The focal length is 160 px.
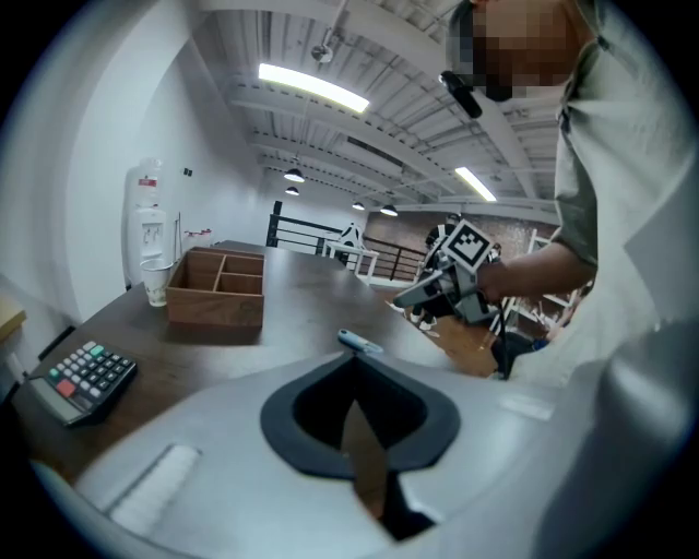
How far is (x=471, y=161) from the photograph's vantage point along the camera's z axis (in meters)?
2.408

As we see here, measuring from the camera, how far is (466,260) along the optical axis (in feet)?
0.700

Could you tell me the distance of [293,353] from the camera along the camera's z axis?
273 mm

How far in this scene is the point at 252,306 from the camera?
11.58 inches

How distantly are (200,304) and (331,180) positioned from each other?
19.637 ft

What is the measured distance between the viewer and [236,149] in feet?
8.757

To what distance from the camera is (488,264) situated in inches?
8.75

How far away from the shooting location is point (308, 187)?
5.148 metres

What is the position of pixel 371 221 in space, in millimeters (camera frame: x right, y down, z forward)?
(809, -2026, 5851)

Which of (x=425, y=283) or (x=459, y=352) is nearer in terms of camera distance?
(x=425, y=283)

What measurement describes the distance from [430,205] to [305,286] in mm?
5362

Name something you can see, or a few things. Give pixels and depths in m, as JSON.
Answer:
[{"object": "knife", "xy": [357, 341], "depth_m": 0.329}]

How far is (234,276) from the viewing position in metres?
0.305

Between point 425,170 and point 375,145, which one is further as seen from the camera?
point 425,170

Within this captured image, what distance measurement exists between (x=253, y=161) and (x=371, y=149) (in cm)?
357.9

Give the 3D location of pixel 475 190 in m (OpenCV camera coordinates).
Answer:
(3.213, -2.190, 3.321)

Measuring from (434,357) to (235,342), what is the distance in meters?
0.433
